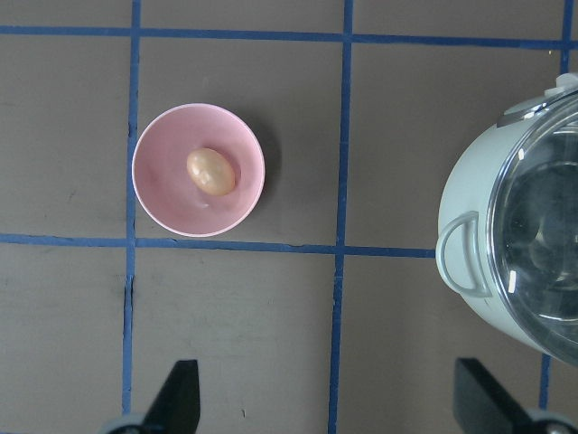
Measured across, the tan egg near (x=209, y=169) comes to 5.9 cm.
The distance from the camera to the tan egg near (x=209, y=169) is 45.5 cm.
